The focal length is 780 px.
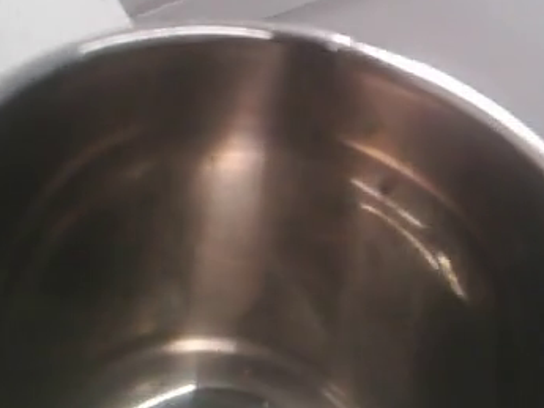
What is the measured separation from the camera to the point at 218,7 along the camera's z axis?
0.868m

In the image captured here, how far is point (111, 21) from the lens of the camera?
1.441 feet

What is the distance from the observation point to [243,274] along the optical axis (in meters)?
0.130

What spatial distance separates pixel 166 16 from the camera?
891mm
